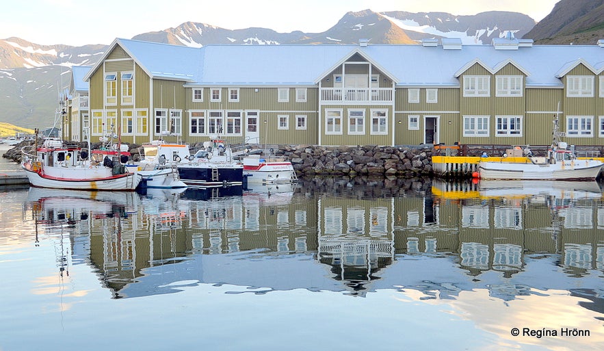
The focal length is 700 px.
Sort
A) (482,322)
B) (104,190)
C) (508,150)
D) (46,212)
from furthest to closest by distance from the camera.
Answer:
(508,150) → (104,190) → (46,212) → (482,322)

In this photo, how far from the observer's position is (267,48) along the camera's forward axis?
195 ft

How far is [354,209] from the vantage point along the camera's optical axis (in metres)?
28.4

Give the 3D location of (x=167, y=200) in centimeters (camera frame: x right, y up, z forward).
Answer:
(-614, -113, 3209)

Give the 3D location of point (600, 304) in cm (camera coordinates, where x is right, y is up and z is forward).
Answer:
(543, -234, 1276)

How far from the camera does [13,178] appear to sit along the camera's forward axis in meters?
41.4

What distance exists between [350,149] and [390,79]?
5.99 m

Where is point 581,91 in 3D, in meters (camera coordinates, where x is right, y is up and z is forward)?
(20.85, 6.29, 52.31)

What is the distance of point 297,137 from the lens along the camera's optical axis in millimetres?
54188

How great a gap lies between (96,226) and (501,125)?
37190mm

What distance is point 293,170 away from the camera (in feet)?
154

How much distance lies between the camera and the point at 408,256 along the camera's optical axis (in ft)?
57.1

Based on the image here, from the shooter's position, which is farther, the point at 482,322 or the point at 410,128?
the point at 410,128

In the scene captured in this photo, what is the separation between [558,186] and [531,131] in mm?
12117

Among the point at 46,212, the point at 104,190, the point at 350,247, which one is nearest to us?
the point at 350,247

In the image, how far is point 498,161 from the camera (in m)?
46.7

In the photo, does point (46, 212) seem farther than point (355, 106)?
No

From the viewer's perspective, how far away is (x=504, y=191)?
37.4 m

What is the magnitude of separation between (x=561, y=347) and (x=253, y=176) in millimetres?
34398

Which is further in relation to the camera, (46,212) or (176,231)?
(46,212)

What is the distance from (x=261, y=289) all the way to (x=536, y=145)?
4296 cm

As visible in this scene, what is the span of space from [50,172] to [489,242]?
26.9 m

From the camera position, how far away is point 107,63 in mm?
53031
